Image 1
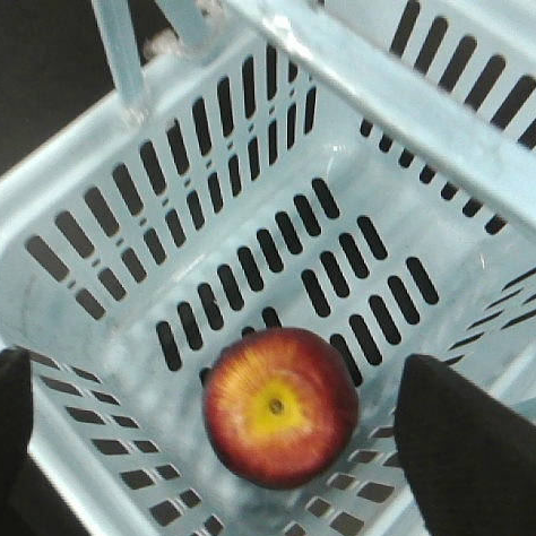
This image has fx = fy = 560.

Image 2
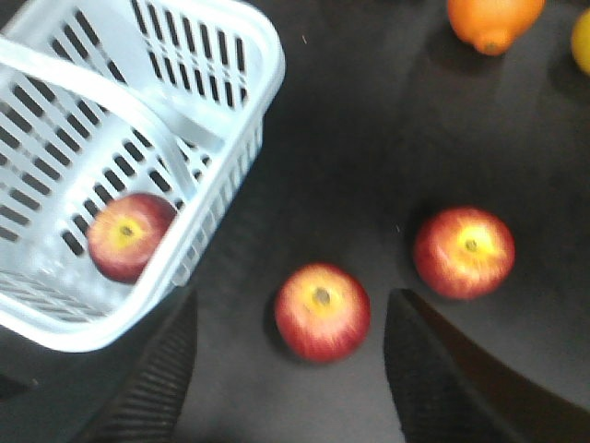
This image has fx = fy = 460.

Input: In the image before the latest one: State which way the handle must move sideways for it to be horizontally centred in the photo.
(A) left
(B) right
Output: (A) left
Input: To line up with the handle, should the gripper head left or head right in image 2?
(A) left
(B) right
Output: (A) left
